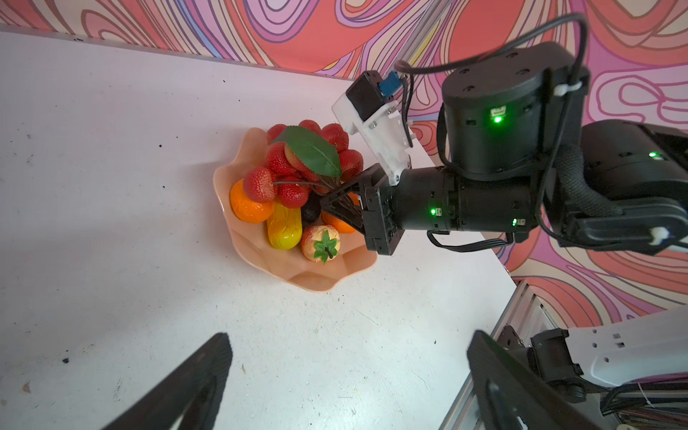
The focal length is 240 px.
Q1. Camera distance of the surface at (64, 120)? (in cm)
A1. Approximately 29.7 cm.

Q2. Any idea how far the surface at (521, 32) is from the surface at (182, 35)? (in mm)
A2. Somewhere around 735 mm.

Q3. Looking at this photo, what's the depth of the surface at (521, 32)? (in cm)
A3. 56.9 cm.

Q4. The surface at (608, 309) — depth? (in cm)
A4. Roughly 56.2 cm.

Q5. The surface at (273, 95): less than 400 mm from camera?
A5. No.

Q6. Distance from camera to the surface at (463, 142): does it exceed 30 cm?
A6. No.

